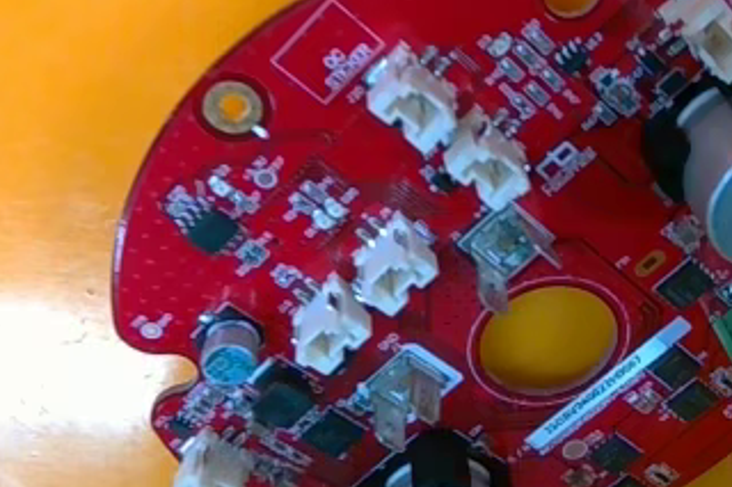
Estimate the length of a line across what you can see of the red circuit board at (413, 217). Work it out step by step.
Physical size ≈ 7.1 cm
Edge pixels: (164, 131), (709, 319)
Size in pixels = √((709 - 164)² + (319 - 131)²) = 577 px
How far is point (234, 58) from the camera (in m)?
0.09
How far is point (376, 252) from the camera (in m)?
0.10
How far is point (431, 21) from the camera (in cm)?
9.2
